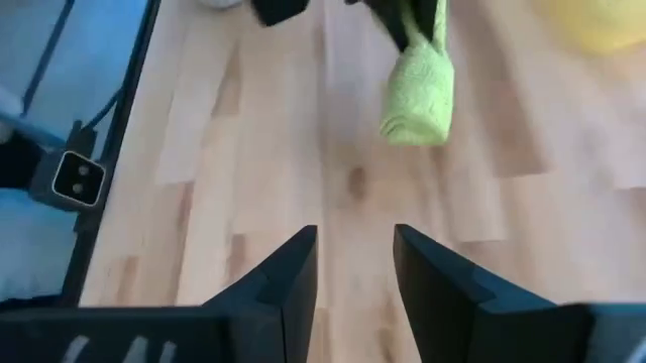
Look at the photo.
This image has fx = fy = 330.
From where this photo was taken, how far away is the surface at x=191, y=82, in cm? Roughly 35.3 centimetres from the viewpoint.
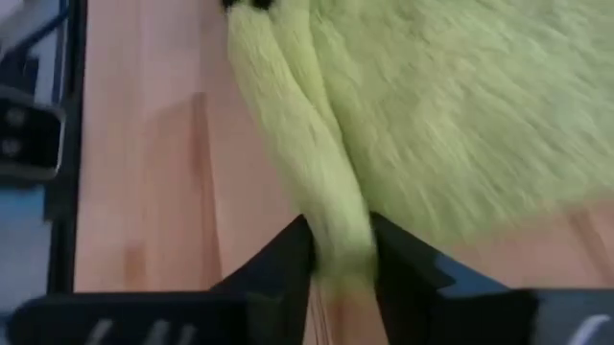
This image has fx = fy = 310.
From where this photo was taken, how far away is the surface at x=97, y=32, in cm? Roughly 21.0 centimetres from the viewpoint.
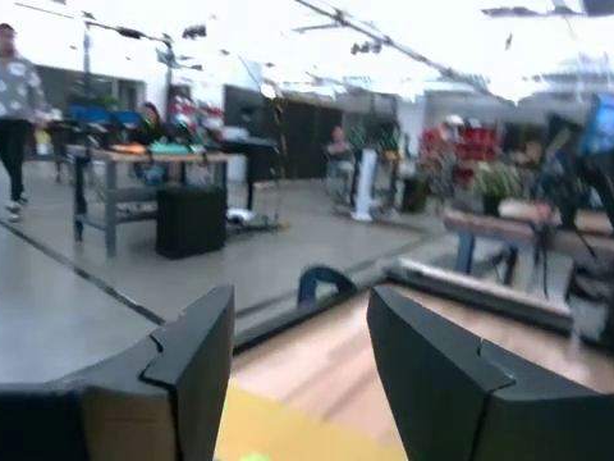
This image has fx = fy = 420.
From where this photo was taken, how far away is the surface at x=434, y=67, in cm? Roughly 460.2 centimetres from the viewpoint.
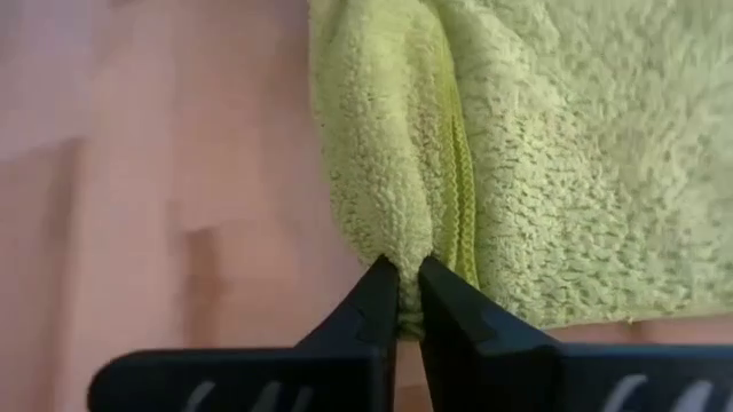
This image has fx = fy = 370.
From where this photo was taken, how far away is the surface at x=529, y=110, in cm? Roughly 12.1 centimetres from the viewpoint.
